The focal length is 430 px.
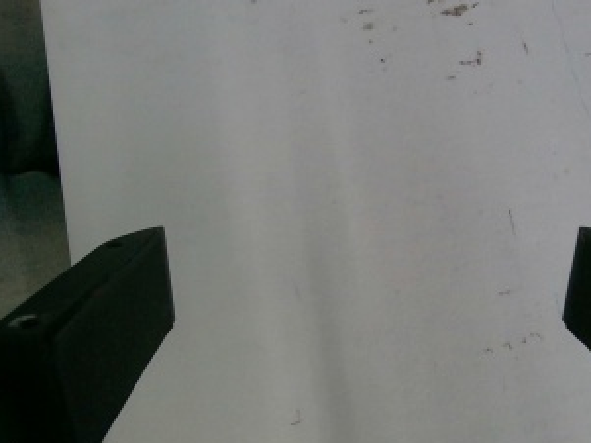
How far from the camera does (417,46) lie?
0.24 metres

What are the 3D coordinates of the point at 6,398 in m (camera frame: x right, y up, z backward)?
(-0.040, -0.025, -0.062)

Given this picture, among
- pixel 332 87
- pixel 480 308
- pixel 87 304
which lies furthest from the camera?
pixel 332 87

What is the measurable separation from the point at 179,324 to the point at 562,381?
0.20m

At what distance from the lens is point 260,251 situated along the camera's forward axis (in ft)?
0.75

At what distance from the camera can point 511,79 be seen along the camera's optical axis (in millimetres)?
241

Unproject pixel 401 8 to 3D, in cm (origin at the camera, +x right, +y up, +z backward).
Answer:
(6.3, 12.7, -24.9)

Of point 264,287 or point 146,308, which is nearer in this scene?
point 146,308

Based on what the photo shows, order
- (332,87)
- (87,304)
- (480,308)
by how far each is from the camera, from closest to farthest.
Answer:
(87,304), (480,308), (332,87)

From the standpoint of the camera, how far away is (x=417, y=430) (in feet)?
0.70

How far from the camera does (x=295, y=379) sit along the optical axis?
0.22 meters

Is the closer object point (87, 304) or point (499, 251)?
point (87, 304)

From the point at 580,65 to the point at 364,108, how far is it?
135 millimetres

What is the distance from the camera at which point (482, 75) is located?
24.1 centimetres

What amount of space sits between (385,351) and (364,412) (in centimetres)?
3.2

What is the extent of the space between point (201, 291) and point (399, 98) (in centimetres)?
15.3

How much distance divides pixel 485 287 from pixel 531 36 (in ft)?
0.51

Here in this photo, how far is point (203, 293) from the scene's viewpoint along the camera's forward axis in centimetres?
22.7

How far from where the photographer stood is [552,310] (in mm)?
220

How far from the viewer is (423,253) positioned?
22.7cm

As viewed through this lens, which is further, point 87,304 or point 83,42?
point 83,42

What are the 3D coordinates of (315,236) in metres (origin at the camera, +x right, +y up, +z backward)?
(0.011, -0.008, -0.230)

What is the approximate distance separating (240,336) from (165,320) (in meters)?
0.13
